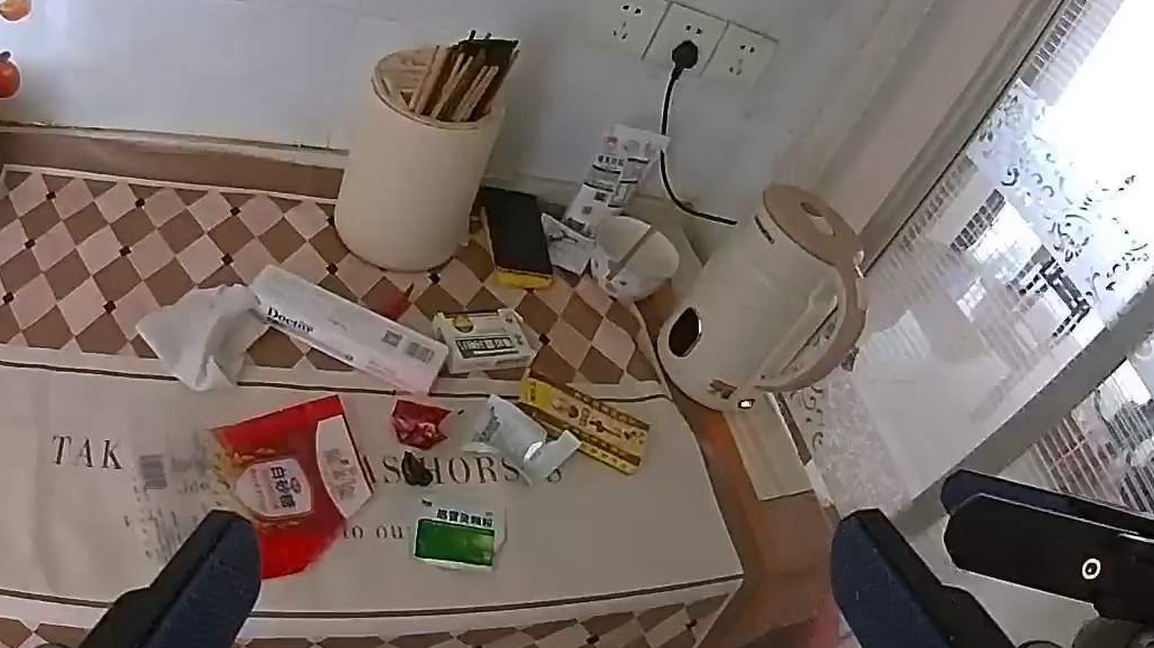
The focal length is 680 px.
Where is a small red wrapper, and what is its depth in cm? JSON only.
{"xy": [419, 421], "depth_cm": 60.3}
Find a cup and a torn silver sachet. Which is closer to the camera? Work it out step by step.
Cup: pixel (637, 256), depth ≈ 83.9 cm
Torn silver sachet: pixel (523, 438), depth ≈ 63.3 cm
Depths: 63.3 < 83.9
Closer: torn silver sachet
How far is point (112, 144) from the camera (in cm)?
65.7
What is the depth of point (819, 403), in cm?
86.7
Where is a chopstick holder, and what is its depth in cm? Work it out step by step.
Pixel: (417, 181)
Opposite edges: (355, 129), (485, 165)
Size in the image = √((485 − 355)² + (165 − 129)²) = 135 px
Actual size ≈ 13.6 cm
Depth = focal length × actual size / size in the image = 680 × 13.6 / 135 = 68.5 cm
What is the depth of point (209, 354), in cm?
57.0
